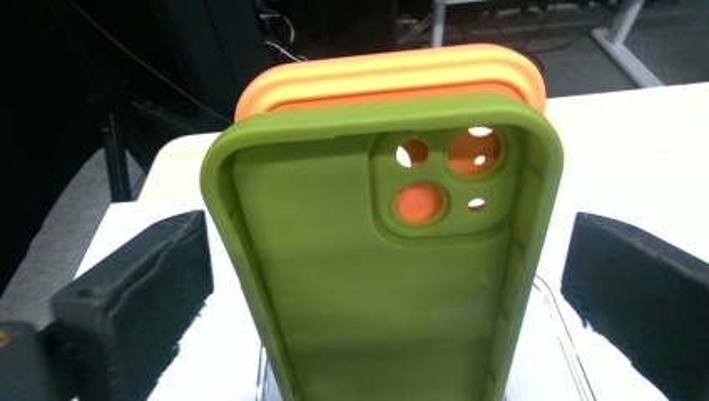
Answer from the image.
The photo places the green phone case seen at (377, 276) at a depth of 10cm.
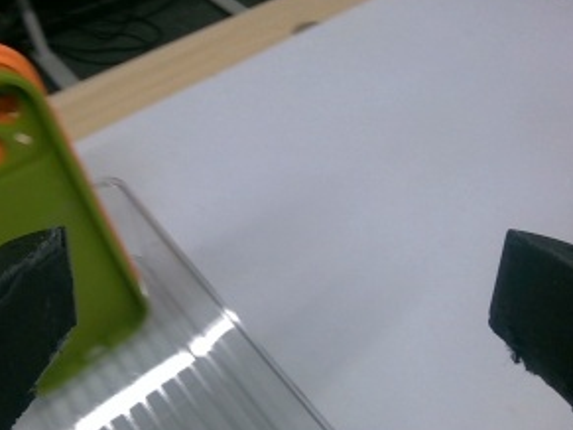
The photo places point (339, 28) at a depth of 44cm.
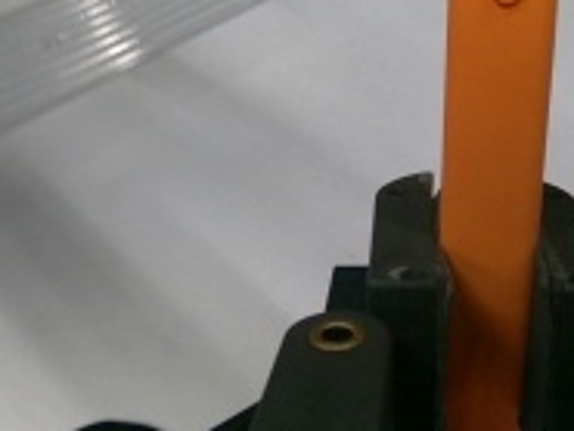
The photo places the orange phone case seen at (504, 88) at a depth of 7cm.
